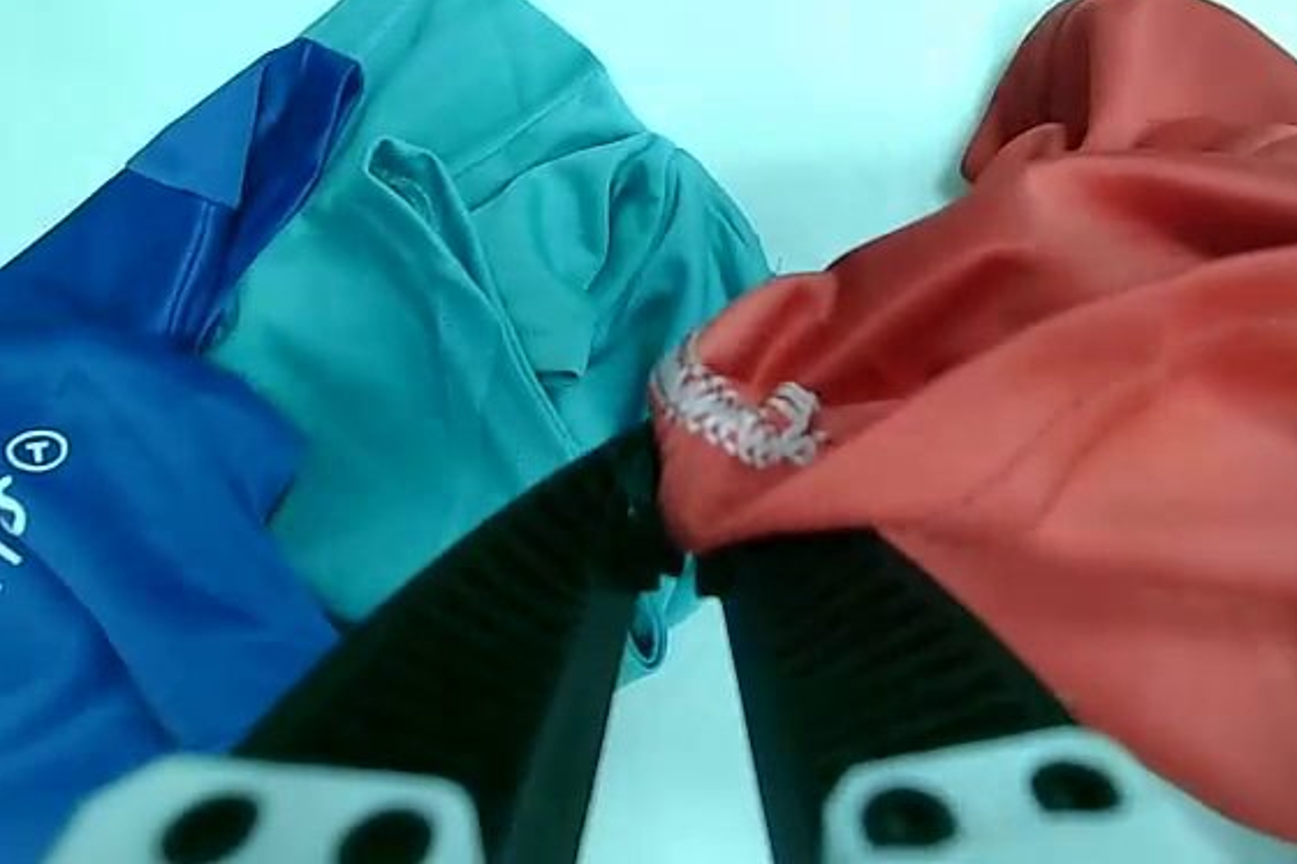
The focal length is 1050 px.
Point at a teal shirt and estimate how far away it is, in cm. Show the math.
Position in the image: (499, 251)
Endpoints: (284, 411), (612, 90)
Apparent size = √((612 − 284)² + (411 − 90)²) = 459 px
Real size ≈ 11.8 cm
Distance = focal length × real size / apparent size = 1050 × 11.8 / 459 = 27.0 cm
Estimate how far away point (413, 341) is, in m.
0.258
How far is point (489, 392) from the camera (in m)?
0.244
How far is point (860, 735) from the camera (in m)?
0.084
